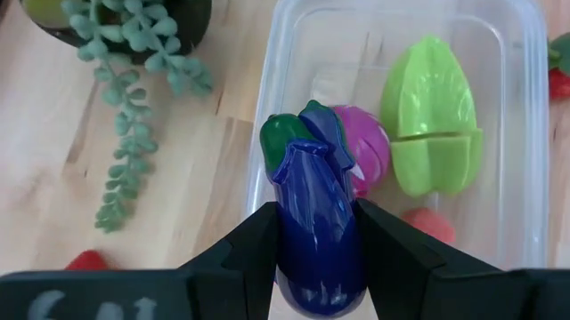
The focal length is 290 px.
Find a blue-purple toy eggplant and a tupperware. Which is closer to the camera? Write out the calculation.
Blue-purple toy eggplant: pixel (319, 253), depth ≈ 8.9 cm
Tupperware: pixel (339, 39), depth ≈ 19.0 cm
Comparison: 8.9 < 19.0
Answer: blue-purple toy eggplant
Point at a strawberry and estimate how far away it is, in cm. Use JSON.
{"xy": [87, 262], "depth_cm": 16.8}
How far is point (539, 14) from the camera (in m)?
0.126
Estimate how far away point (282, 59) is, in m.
0.138
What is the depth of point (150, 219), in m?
0.183
